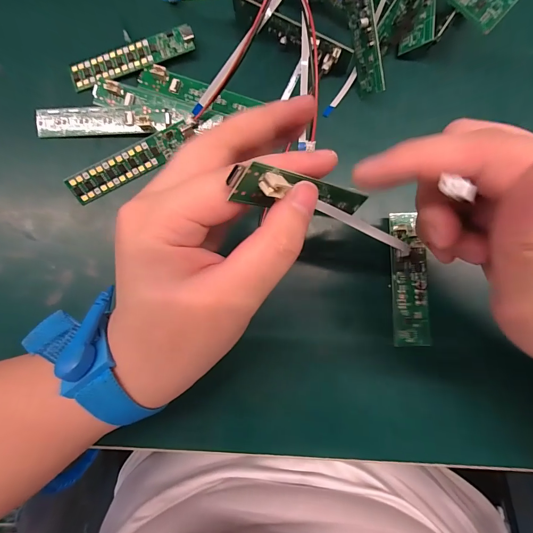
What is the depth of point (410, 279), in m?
0.200
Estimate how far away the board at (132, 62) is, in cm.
21.1
